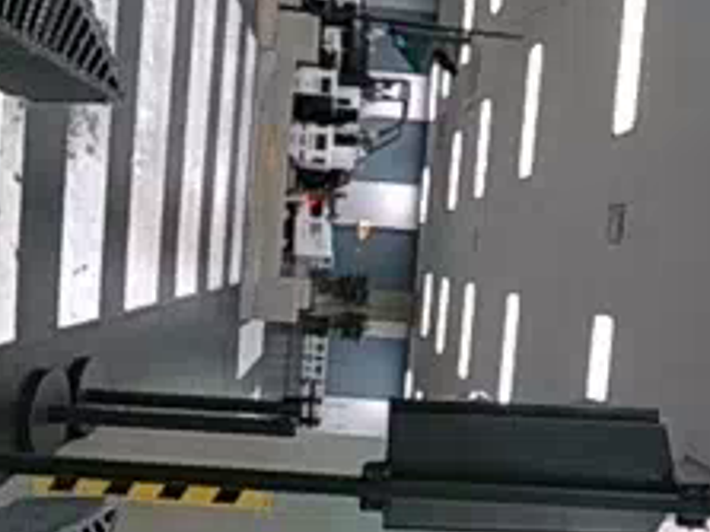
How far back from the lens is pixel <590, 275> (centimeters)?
449.2 cm
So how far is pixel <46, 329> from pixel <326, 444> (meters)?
1.022 m
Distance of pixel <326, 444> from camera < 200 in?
yes
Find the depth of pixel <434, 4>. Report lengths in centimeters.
905.9 cm
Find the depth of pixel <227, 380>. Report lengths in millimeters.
5503 mm
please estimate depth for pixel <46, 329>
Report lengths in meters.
2.266 m
